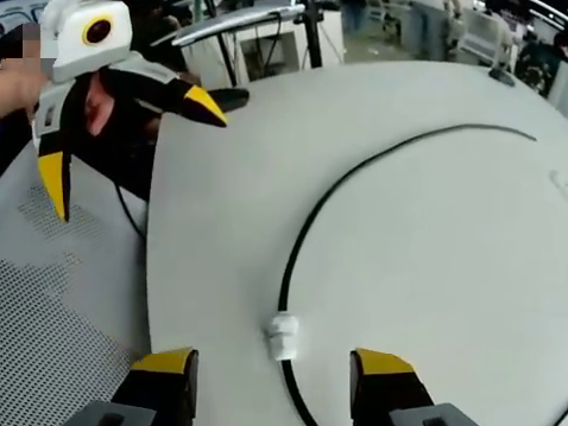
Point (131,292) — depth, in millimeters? 203 millimeters.
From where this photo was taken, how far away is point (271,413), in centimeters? 12.5 centimeters.
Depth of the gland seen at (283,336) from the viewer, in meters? 0.146 meters.
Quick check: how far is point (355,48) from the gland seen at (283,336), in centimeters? 369.4 centimeters.
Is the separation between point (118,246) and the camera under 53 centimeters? Yes.
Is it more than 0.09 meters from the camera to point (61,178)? Yes.
